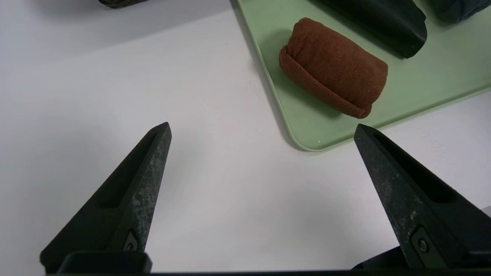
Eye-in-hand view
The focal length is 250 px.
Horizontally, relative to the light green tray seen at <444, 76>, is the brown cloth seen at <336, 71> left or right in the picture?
Left.
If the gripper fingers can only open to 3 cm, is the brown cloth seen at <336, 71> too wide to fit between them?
Yes.
